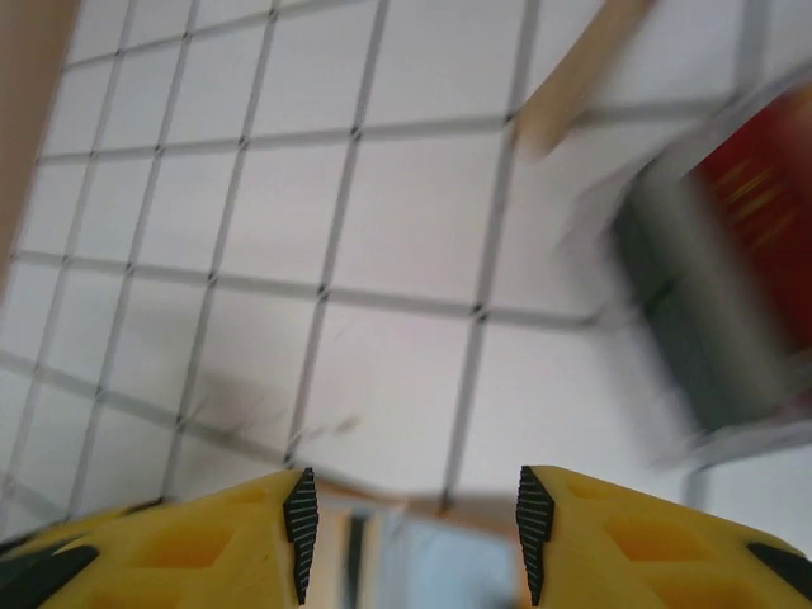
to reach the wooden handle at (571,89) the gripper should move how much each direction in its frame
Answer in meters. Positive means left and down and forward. (-0.066, -0.062, 0.157)
